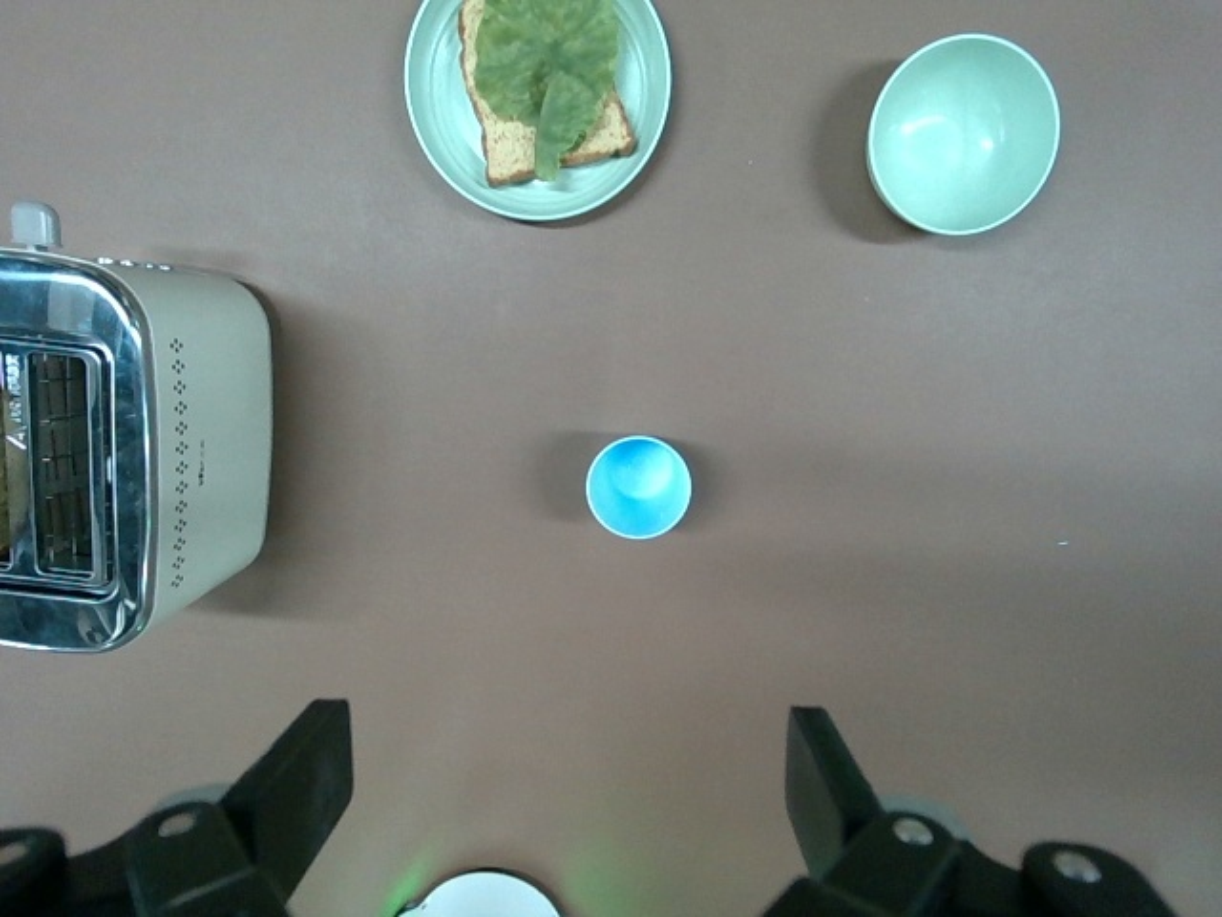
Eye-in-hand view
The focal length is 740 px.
1. If x increases rightward in the image, is the image x of the sky-blue cup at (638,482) minus the image x of the toaster positive or negative?
[A] positive
[B] negative
A
2. Numbering them 1 and 2 from the left in this photo, which gets number 1, the toaster or the sky-blue cup?
[A] the sky-blue cup
[B] the toaster
B
